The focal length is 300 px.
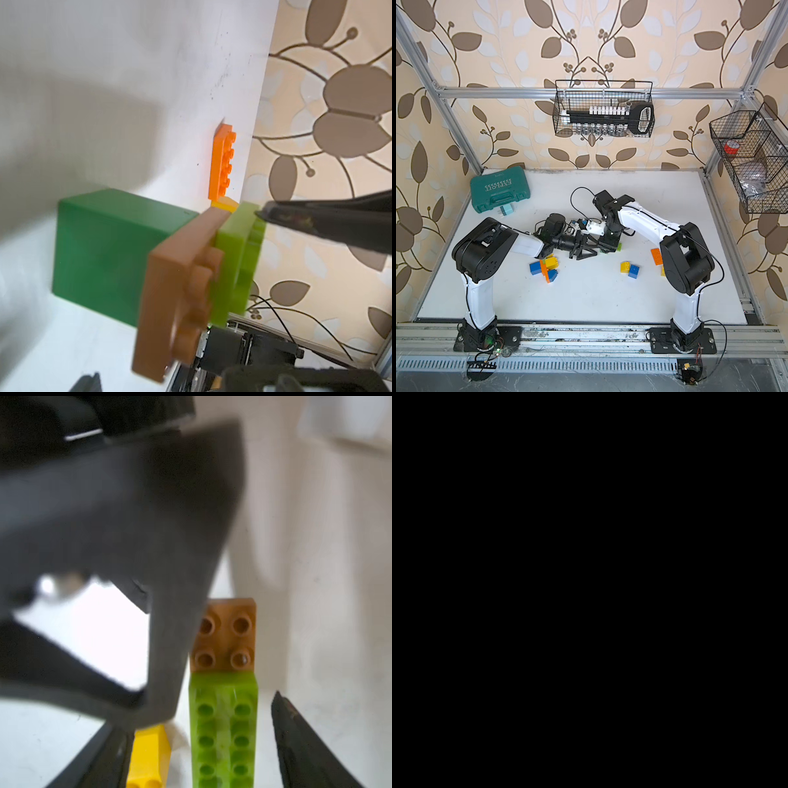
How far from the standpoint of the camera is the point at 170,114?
0.162 m

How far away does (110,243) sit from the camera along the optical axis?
0.091m

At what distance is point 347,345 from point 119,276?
2.693 feet

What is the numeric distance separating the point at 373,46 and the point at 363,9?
0.189ft

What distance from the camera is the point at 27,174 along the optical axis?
0.257 ft

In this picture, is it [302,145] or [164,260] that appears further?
[302,145]

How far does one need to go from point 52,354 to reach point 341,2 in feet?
2.035

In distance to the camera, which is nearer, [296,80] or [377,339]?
[296,80]

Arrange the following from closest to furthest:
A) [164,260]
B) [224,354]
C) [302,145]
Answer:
[164,260], [224,354], [302,145]

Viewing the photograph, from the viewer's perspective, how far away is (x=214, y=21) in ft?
0.659

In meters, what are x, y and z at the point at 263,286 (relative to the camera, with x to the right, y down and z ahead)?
(0.167, 0.215, 0.748)

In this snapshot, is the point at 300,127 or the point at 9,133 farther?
the point at 300,127

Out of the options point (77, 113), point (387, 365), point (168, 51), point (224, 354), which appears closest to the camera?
point (77, 113)

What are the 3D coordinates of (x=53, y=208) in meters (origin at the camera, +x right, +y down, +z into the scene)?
(-0.043, 0.004, 0.090)

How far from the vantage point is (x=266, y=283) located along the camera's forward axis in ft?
2.434

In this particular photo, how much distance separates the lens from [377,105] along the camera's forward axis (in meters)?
0.556

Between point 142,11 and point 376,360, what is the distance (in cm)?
87.7

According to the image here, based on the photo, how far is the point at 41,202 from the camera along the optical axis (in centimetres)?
8.5

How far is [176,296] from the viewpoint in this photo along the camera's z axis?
0.224 ft

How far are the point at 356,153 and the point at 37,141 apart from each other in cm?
62.1

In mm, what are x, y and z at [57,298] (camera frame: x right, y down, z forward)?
(-48, 34, 101)

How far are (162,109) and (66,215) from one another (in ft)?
0.256

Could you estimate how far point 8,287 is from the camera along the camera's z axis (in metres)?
0.079
